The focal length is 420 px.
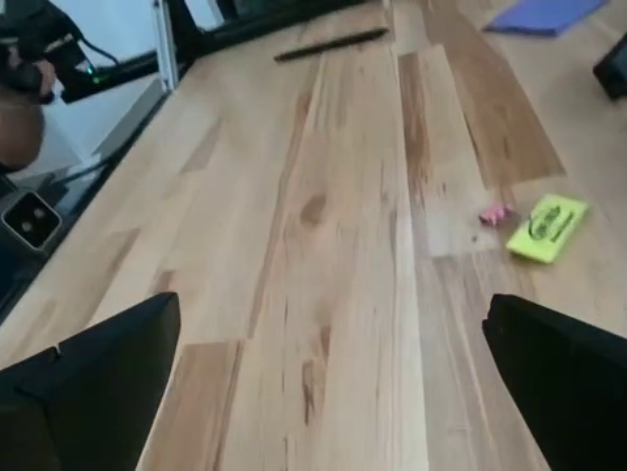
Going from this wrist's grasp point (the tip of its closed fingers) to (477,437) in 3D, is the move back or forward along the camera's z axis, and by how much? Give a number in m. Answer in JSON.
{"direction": "forward", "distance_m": 0.054}

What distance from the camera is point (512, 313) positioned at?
0.313 ft

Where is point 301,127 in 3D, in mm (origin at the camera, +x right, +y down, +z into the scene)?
(-12, -99, 391)

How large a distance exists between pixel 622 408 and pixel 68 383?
3.39 inches

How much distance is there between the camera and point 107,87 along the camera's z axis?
29.18 inches

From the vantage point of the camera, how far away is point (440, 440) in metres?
0.17

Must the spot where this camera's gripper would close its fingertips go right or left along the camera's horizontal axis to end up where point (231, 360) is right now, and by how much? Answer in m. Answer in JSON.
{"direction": "left", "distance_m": 0.050}

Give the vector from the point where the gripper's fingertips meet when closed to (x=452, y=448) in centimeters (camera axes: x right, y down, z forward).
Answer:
(4.7, 6.3, 5.4)

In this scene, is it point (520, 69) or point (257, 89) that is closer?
point (520, 69)

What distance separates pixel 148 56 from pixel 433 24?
1.642 ft

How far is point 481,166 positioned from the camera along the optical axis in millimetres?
273

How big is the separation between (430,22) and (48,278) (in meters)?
0.46

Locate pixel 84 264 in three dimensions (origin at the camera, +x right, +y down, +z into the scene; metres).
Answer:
(-0.190, 0.024, 0.342)

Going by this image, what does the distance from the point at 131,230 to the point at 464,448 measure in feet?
0.98

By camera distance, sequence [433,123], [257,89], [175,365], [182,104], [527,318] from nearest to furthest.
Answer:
1. [527,318]
2. [175,365]
3. [433,123]
4. [257,89]
5. [182,104]

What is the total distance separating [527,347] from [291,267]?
181mm

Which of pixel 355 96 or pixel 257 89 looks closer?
pixel 355 96

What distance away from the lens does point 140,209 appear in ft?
1.24

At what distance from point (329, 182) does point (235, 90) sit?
265 mm

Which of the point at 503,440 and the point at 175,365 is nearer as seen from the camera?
the point at 503,440

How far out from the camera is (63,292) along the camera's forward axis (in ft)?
1.06

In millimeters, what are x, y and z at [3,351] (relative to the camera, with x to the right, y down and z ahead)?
(-224, 83, 294)

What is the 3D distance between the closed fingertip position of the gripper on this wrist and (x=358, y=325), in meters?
0.11

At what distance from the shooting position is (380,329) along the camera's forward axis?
0.693 ft

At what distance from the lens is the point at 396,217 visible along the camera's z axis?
26.4 centimetres

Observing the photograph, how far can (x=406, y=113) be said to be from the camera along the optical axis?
34.8 centimetres

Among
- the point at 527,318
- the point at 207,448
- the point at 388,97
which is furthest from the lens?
the point at 388,97
